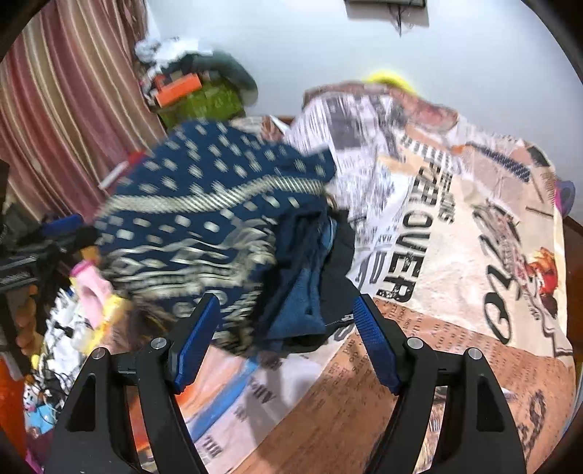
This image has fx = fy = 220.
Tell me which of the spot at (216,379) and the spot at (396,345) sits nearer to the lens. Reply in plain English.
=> Of the spot at (216,379) and the spot at (396,345), the shallower in depth is the spot at (396,345).
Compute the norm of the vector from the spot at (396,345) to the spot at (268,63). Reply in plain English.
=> Measured in 3D, the distance from the spot at (396,345) to the spot at (268,63) is 154.4 centimetres.
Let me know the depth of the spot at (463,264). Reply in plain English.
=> Measured from the camera, the spot at (463,264) is 17.5 centimetres away.
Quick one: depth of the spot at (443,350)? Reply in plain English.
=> The spot at (443,350) sits 14.9 centimetres from the camera.
